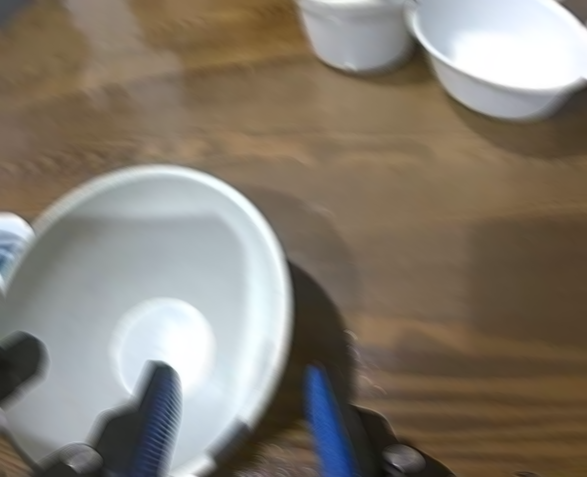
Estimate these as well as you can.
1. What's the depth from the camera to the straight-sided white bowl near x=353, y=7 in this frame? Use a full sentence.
The range from the camera to the straight-sided white bowl near x=353, y=7 is 9 inches.
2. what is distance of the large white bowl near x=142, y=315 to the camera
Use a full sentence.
The range from the camera to the large white bowl near x=142, y=315 is 8 inches.
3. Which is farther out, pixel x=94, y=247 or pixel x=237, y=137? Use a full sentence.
Between pixel x=94, y=247 and pixel x=237, y=137, the greater distance from the camera belongs to pixel x=237, y=137.
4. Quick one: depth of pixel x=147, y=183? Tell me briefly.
Looking through the camera, pixel x=147, y=183 is about 7 inches away.
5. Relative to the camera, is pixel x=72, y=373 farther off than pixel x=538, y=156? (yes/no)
no
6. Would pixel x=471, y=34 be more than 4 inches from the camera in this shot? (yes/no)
yes
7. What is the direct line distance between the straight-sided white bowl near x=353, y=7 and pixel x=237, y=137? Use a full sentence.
The straight-sided white bowl near x=353, y=7 and pixel x=237, y=137 sit about 4 inches from each other.
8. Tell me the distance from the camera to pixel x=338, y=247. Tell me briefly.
The depth of pixel x=338, y=247 is 9 inches.
